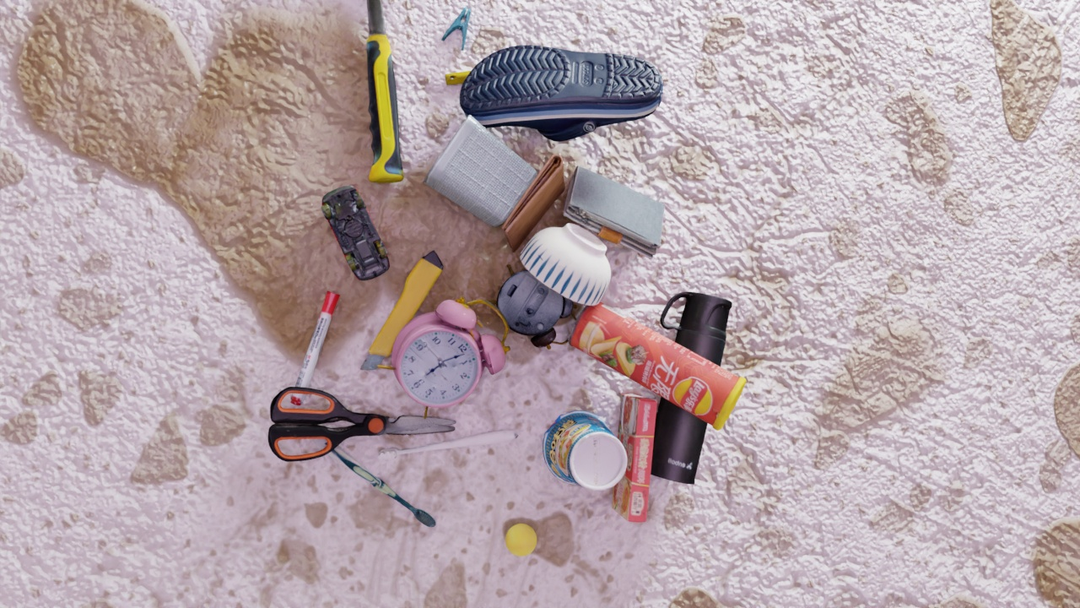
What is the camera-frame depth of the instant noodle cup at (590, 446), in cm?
96.6
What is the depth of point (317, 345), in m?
0.95
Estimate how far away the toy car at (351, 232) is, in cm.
95.5
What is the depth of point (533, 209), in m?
0.96
